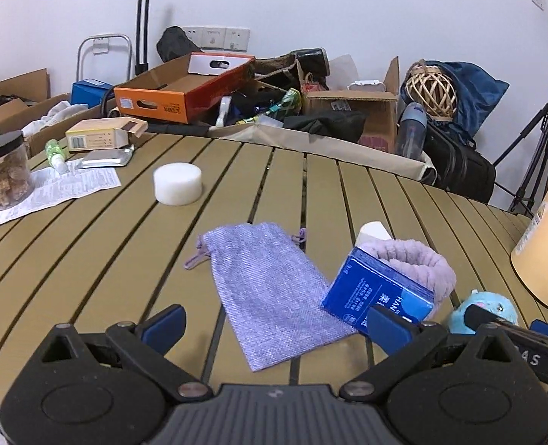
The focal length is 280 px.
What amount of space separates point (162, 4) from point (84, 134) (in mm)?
768

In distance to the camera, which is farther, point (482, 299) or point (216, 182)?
point (216, 182)

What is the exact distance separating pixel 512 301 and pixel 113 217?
19.93 inches

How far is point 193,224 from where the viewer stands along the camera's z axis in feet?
1.016

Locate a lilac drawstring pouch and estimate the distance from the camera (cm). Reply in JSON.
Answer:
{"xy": [271, 283], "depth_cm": 23.6}

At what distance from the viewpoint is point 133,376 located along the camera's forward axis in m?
0.058

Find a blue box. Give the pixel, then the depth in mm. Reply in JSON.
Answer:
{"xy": [378, 295], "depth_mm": 187}

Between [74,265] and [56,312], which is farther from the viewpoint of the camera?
[74,265]

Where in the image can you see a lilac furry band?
(416, 264)

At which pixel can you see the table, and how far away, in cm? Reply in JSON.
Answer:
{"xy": [89, 257], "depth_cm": 23.6}

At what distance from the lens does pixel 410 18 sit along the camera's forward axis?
72.8cm

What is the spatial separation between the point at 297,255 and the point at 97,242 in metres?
0.206

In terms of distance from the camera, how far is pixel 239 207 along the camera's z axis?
34.1cm

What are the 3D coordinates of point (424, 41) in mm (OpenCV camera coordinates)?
(535, -663, 764)

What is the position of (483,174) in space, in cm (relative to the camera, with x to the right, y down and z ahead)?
(61.2, -14.9, 65.8)

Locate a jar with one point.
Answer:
(5, 169)

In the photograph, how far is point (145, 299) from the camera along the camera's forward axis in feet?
0.694

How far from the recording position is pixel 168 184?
1.030 feet

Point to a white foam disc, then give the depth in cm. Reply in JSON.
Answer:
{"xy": [177, 183], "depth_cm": 31.6}

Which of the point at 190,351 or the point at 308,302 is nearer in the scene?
the point at 190,351

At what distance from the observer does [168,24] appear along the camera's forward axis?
0.826m

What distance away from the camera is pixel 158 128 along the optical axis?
0.572 meters

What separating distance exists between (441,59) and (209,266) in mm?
1074
